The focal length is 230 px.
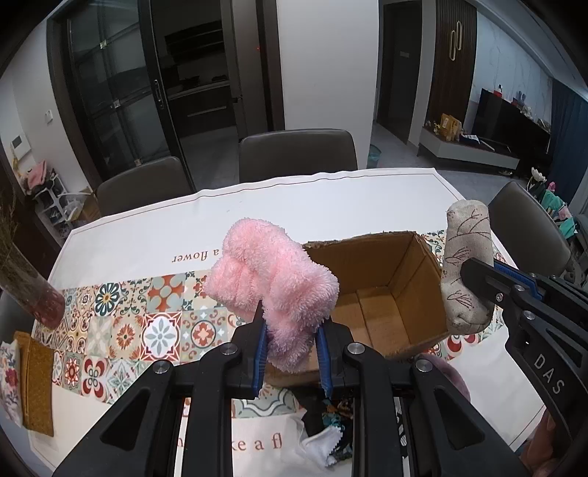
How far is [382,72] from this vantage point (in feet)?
8.204

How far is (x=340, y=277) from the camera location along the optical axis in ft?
1.118

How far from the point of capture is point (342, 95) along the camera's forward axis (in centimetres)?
114.4

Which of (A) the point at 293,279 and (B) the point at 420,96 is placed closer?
(A) the point at 293,279

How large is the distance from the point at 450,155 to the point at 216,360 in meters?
2.791

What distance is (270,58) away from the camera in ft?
3.033

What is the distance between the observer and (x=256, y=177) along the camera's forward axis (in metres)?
0.681

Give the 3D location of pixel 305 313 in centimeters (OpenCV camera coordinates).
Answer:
(0.6, 2.7, 9.2)

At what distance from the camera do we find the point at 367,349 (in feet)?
0.251

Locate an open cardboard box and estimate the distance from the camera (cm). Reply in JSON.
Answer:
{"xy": [379, 279], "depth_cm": 36.7}

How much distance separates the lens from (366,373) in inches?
2.53

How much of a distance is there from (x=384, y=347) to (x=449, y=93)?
291.5 cm

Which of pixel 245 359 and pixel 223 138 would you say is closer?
pixel 245 359

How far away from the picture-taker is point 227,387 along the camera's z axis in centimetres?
6.3

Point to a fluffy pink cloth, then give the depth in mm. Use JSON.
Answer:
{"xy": [265, 272], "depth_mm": 105}

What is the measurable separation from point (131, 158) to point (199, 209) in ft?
4.449

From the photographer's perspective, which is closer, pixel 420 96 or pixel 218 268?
pixel 218 268

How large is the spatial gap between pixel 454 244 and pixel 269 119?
146.7cm

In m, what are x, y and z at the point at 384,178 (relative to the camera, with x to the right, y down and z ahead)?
(0.297, -0.228, 0.651)

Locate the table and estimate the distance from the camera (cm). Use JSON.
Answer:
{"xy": [331, 195], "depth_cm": 59.6}
